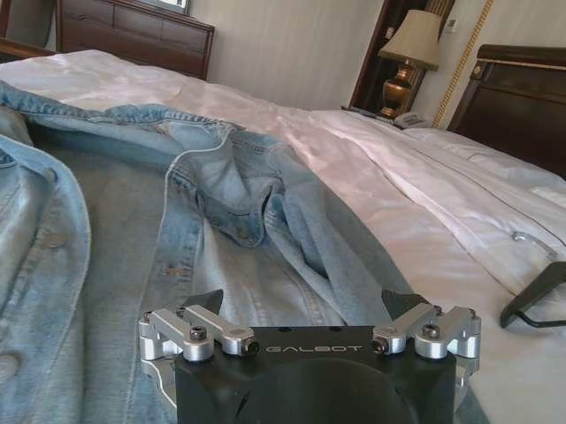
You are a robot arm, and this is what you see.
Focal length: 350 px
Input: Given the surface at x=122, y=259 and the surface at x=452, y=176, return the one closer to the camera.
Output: the surface at x=122, y=259
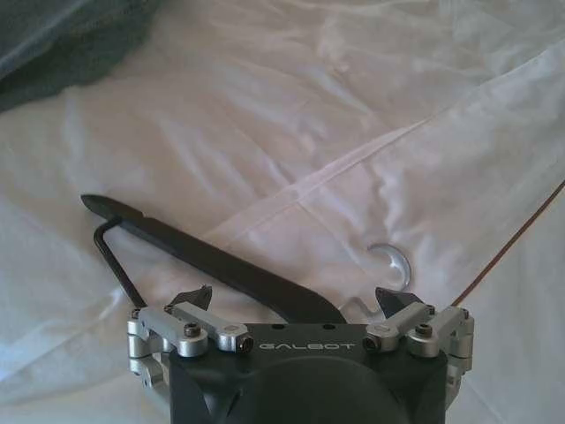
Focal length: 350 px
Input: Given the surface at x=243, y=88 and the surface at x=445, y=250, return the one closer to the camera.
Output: the surface at x=445, y=250
